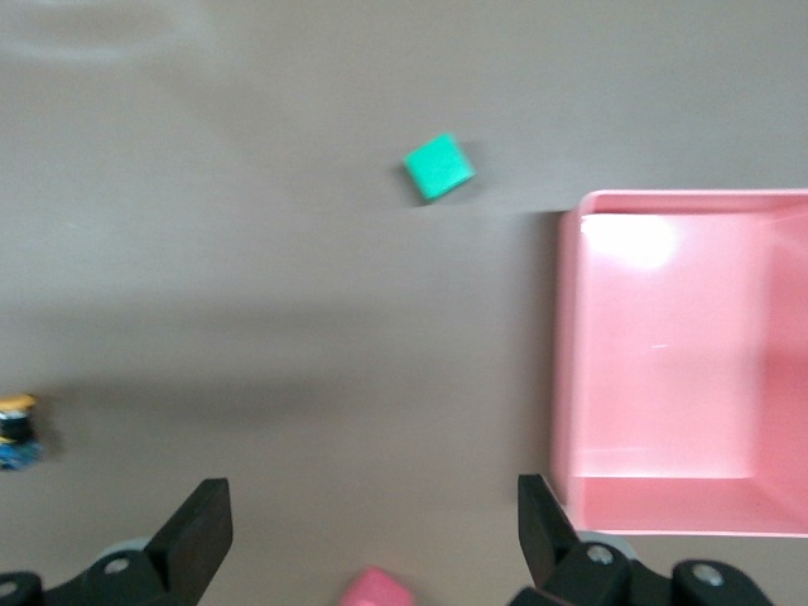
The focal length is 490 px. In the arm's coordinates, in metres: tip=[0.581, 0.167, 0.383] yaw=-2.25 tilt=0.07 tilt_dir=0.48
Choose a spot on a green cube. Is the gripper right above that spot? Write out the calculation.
Green cube: at (438, 167)
Going straight down, the gripper lands at: (414, 327)
Offset right in the picture ≈ 0.027 m
Offset up in the picture ≈ 0.164 m
Picture right, in the arm's axes = (cos(yaw), sin(yaw)) = (cos(-2.25), sin(-2.25)) = (-0.628, -0.778)
Picture up, in the arm's axes = (-sin(yaw), cos(yaw)) = (0.778, -0.628)
Move = offset right * picture right + offset up * picture up = 0.027 * (-0.628, -0.778) + 0.164 * (0.778, -0.628) = (0.111, -0.124) m
Goal = tip + move = (0.581, 0.167) + (0.111, -0.124) = (0.692, 0.043) m
Distance to move = sqrt(0.111^2 + (-0.124)^2) = 0.166 m
Lined up (within 0.02 m)? 0.166 >= 0.02, so no
